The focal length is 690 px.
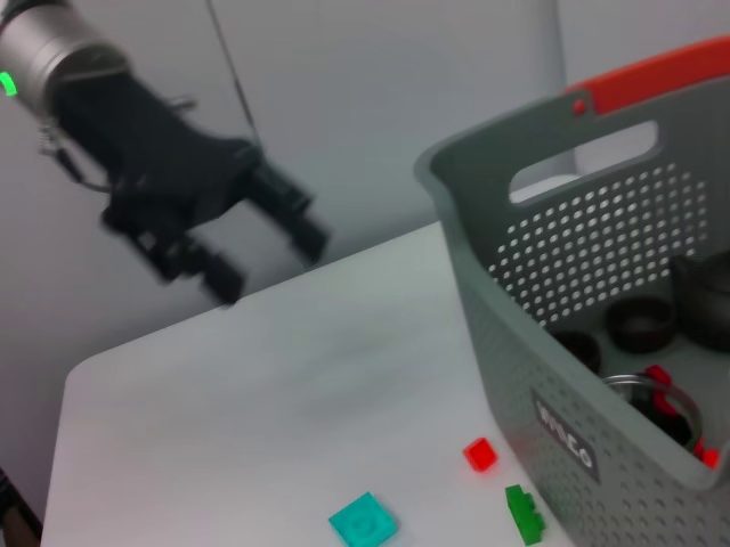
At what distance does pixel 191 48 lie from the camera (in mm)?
655

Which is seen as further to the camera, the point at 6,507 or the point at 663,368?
the point at 6,507

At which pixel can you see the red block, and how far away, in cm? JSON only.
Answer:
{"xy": [480, 454], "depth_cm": 45.3}

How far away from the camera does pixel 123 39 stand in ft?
2.084

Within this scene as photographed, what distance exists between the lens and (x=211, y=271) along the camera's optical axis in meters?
0.381

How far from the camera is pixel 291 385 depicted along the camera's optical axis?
0.589m

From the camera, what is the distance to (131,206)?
0.383m

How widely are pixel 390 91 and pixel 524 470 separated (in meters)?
0.429

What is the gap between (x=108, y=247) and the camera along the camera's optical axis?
71.7 cm

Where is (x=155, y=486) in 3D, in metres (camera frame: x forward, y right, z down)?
(0.531, -0.165, 0.160)

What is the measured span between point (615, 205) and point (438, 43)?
314mm

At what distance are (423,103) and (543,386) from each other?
1.573 feet

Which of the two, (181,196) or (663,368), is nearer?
(181,196)

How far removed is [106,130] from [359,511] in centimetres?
27.7

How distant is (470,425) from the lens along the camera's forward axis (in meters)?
0.491

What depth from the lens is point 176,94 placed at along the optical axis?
2.199 feet

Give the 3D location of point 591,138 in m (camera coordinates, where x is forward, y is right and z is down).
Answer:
(0.459, 0.145, -0.091)

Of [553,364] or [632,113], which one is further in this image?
[632,113]
